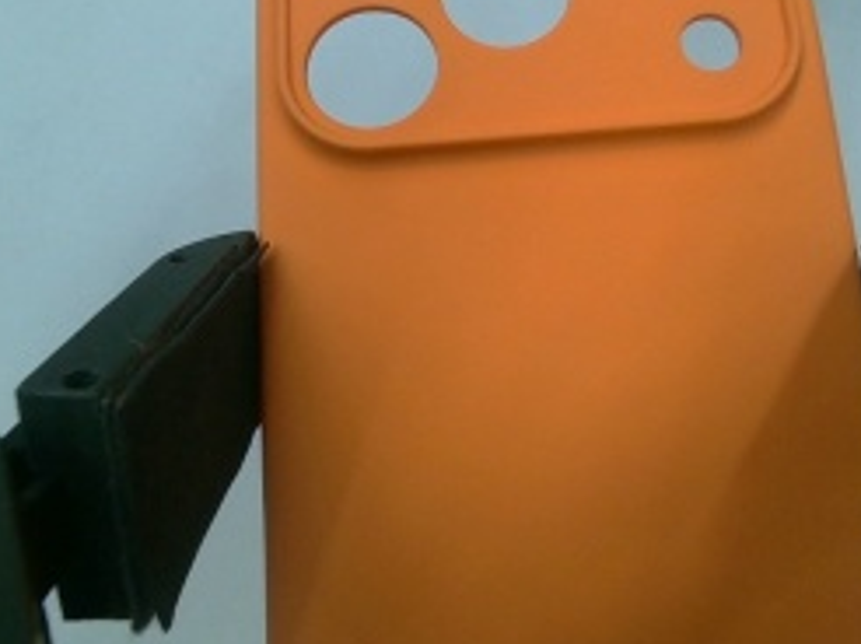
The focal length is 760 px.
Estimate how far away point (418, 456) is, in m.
0.084
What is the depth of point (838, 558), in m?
0.081
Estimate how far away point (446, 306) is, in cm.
8.7
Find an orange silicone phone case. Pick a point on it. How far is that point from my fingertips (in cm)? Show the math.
Where the fingertips would meet: pixel (541, 281), depth ~ 11.4 cm
Orange silicone phone case: pixel (582, 470), depth ~ 8.3 cm
Forward = object depth - fingertip depth = 8.3 - 11.4 = -3.1 cm
Right of the fingertips ~ 0.2 cm
Down from the fingertips ~ 1.9 cm
Distance = sqrt(forward**2 + right**2 + down**2) = sqrt((-3.1)**2 + 0.2**2 + 1.9**2) = 3.6 cm
